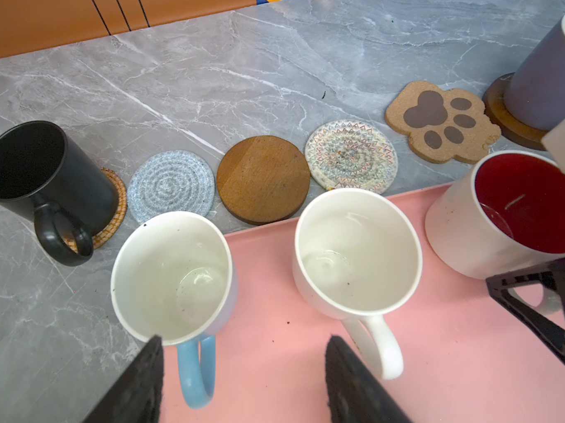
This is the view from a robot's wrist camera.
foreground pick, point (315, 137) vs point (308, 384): point (308, 384)
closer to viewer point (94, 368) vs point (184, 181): point (94, 368)
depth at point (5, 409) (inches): 9.1
